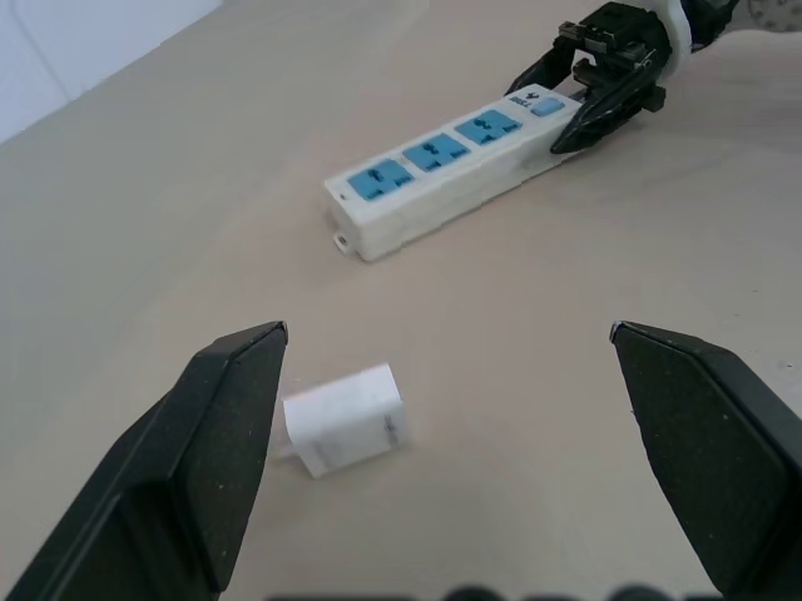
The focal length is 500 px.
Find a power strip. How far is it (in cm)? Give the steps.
Location: (414, 188)
Edges: (338, 226), (575, 111)
Span in the image = sqrt((575 - 338)^2 + (226 - 111)^2) = 263 px
Actual span: about 16.4 cm
Depth = focal length * actual span / span in the image = 500 * 16.4 / 263 = 31.2 cm
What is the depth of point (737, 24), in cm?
30.2
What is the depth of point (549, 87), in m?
0.357
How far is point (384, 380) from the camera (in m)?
0.193
